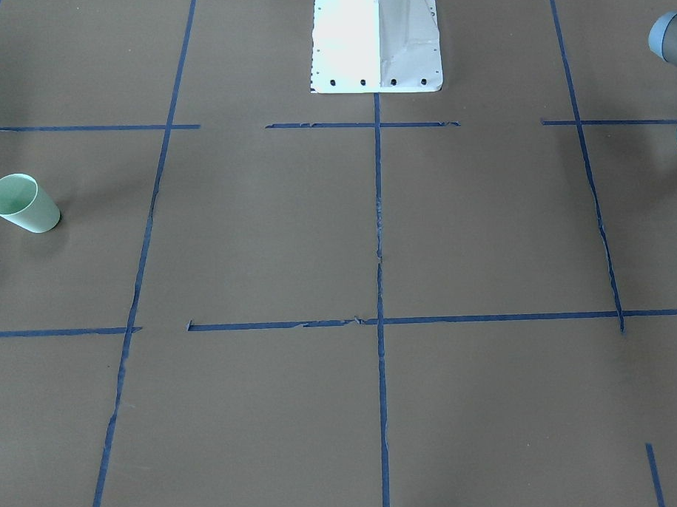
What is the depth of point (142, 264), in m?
0.85
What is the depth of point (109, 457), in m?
0.73
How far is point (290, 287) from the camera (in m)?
0.85
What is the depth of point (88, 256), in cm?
86.1
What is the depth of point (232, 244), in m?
0.88
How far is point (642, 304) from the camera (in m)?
0.87
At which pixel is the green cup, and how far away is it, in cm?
(18, 198), 85.3 cm
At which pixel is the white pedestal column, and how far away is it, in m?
(365, 42), 0.995 m
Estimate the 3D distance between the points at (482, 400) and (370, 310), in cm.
23.0
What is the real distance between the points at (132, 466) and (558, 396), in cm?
63.9
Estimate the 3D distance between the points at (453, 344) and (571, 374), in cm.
19.3
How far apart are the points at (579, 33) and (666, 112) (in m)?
0.26
